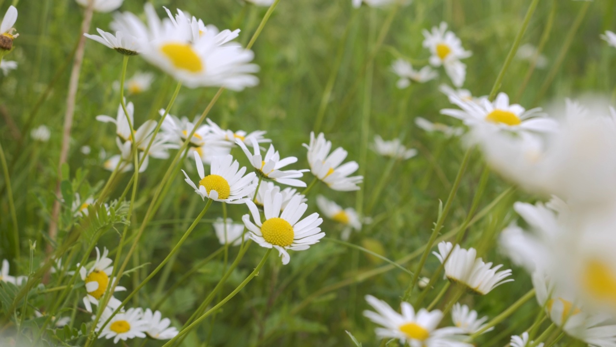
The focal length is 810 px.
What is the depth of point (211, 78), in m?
0.243
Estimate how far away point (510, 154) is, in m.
0.230
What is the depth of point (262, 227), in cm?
30.2
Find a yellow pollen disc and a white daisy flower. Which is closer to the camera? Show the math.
Yellow pollen disc: pixel (182, 57), depth ≈ 24.9 cm
White daisy flower: pixel (501, 114), depth ≈ 32.6 cm
Comparison: 24.9 < 32.6
Answer: yellow pollen disc
